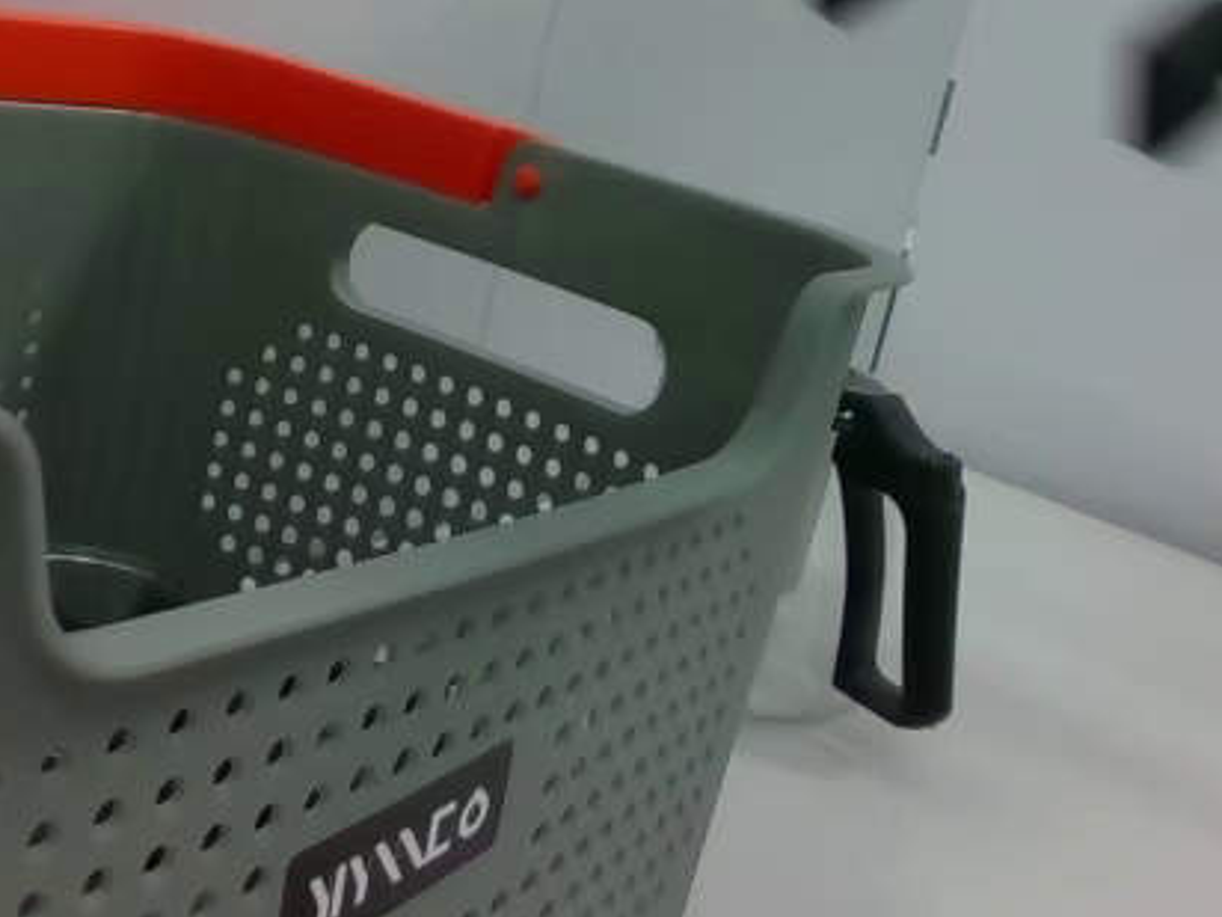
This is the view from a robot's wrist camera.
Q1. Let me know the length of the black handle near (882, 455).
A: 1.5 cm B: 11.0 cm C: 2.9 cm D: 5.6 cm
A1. B

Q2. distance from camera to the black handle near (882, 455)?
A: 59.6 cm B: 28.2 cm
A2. A

